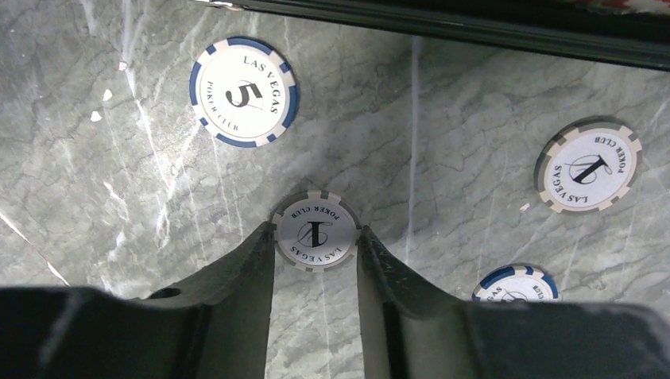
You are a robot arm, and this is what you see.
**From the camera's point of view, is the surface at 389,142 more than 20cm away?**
No.

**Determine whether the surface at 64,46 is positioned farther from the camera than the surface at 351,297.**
No.

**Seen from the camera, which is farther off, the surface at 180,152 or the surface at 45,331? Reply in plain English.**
The surface at 180,152 is the farther one.

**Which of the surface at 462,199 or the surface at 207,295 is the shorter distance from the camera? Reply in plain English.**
Looks like the surface at 207,295.

